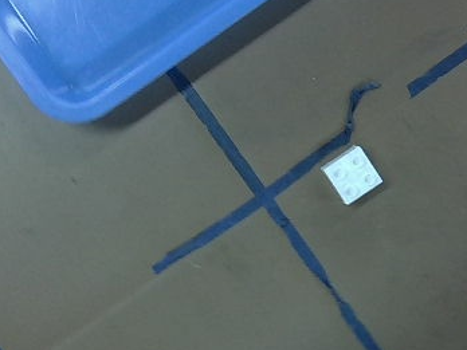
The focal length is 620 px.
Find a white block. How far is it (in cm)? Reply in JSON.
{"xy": [352, 172], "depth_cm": 45.4}
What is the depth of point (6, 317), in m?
0.477
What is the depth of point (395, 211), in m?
0.476
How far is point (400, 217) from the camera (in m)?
0.477
